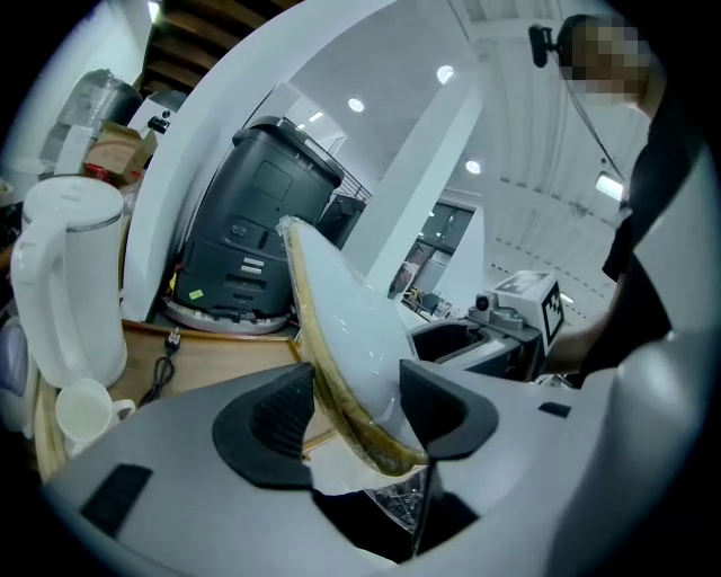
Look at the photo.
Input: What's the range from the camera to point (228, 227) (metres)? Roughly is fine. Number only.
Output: 0.58
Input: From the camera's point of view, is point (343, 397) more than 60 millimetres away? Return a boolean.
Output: true
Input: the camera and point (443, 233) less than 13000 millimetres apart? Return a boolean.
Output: true
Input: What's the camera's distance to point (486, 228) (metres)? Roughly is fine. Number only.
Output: 2.92
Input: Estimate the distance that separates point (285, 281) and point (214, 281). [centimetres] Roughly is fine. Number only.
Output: 36
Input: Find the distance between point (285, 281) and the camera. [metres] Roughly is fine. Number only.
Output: 0.90
